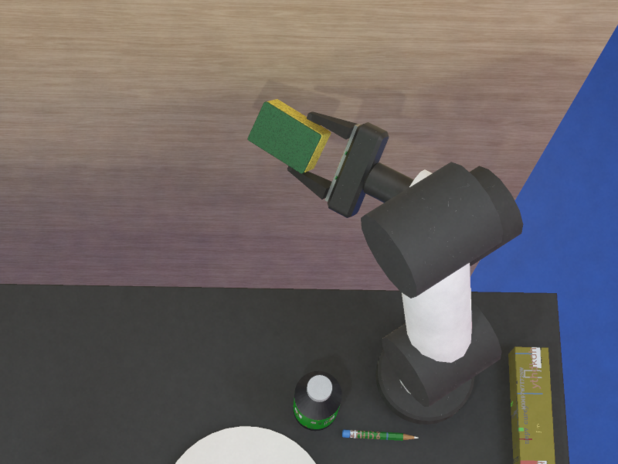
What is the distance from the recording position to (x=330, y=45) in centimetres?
130.9

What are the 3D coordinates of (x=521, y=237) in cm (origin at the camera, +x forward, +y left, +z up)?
(239.6, -47.9, -1.3)

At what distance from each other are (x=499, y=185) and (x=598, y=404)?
1.187 m

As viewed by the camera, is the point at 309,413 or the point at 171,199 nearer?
the point at 309,413

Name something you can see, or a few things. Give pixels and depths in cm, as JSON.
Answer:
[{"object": "bottle", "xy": [317, 400], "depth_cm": 127.7}, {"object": "sponge", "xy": [288, 135], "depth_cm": 131.7}]

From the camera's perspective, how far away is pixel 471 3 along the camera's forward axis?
1.217 metres

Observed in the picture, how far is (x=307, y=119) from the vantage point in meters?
1.332

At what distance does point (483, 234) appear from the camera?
103.8cm

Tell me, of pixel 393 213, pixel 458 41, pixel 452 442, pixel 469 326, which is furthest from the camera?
pixel 452 442

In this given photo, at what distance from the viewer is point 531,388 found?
1.381 meters

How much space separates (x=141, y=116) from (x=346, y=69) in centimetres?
31.9

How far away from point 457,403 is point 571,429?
0.966 metres

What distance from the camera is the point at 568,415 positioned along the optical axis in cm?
226.2

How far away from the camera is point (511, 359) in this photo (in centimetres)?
142.1

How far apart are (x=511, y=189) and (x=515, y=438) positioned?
1.652 feet

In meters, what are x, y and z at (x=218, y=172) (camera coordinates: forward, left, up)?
(1.691, 0.145, 0.094)

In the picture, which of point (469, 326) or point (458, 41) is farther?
point (458, 41)

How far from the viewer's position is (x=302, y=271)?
2177 mm
